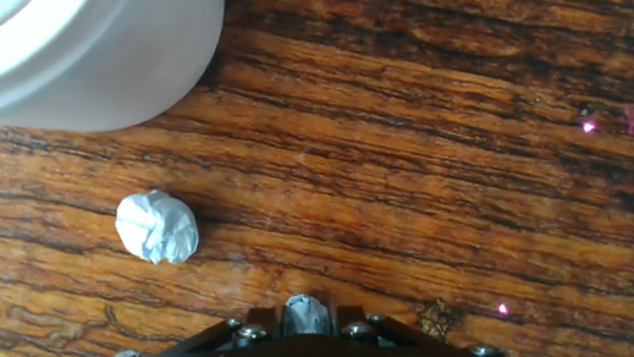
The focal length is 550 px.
Depth reading at the point at (422, 105)?
Answer:
27.3 centimeters, roughly.
Which has more distance from the camera: the point at (331, 280) or the point at (137, 49)?
Answer:
I'd go with the point at (331, 280).
Check: the point at (226, 280) nearer than 20 centimeters to camera? True or false?
Answer:
False.
Depth of the point at (519, 217) from the viewer?
Answer:
Maybe 27.5 centimeters.
How far away does the point at (538, 353) sit from the point where this was shot?
Answer:
Around 27.7 centimeters.
Give me the direct distance from the point at (448, 186) to the point at (226, 280).
Answer:
12.0 centimeters or so.
